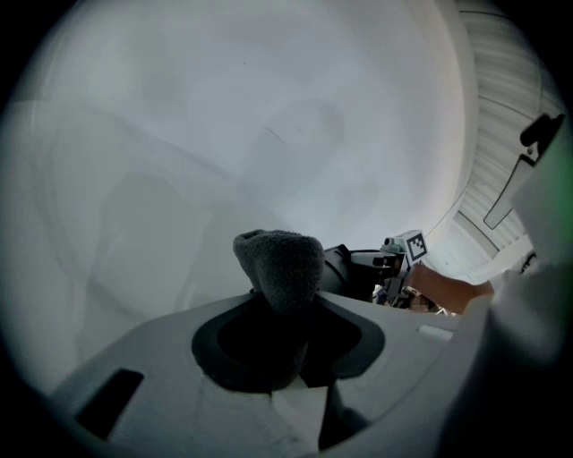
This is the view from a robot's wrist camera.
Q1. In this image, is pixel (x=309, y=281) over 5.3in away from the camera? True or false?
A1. False

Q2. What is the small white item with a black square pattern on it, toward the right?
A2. It is a cube-like piece with a printed black-and-white marker on it.

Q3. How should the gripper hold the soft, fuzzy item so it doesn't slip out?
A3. Pinch a thick fold firmly.

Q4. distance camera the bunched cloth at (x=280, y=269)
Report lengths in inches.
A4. 3.0

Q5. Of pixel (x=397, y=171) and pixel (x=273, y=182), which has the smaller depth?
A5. pixel (x=273, y=182)

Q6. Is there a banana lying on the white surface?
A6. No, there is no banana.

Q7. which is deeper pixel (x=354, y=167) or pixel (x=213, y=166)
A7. pixel (x=354, y=167)

